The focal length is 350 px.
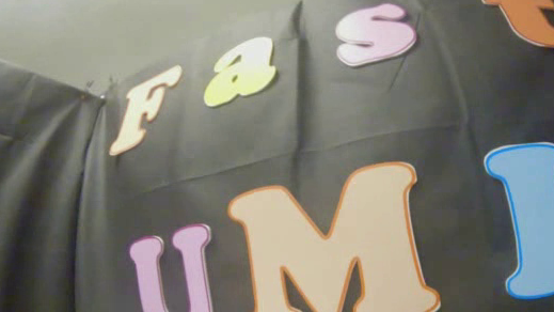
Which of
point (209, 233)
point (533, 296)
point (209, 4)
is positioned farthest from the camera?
point (209, 4)

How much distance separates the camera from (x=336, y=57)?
781 millimetres

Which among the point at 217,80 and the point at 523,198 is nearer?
the point at 523,198

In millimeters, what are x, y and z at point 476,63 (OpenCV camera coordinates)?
(397, -252, 620)

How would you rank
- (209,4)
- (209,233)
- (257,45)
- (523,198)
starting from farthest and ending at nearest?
(209,4) > (257,45) > (209,233) > (523,198)

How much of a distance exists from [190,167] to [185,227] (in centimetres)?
16.6

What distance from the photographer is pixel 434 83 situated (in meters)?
0.64

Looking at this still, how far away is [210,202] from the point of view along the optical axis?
74.9 centimetres

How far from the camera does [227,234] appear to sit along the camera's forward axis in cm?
69.2

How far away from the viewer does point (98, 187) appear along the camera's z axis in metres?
1.02

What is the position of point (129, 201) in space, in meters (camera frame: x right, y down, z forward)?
(-0.423, 0.117, 0.906)

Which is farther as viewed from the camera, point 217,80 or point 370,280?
point 217,80

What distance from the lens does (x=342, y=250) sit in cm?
56.7

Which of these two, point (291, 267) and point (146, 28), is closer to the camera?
point (291, 267)

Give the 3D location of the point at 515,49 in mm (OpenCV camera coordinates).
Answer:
(488, -312, 597)

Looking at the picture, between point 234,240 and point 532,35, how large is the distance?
0.85 metres

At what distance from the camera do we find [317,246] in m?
0.59

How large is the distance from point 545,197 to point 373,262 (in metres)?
0.34

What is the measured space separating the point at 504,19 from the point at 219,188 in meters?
0.81

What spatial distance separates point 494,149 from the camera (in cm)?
53.0

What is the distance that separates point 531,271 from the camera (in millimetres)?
417

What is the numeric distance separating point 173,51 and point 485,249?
1.17 metres

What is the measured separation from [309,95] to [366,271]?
448 millimetres
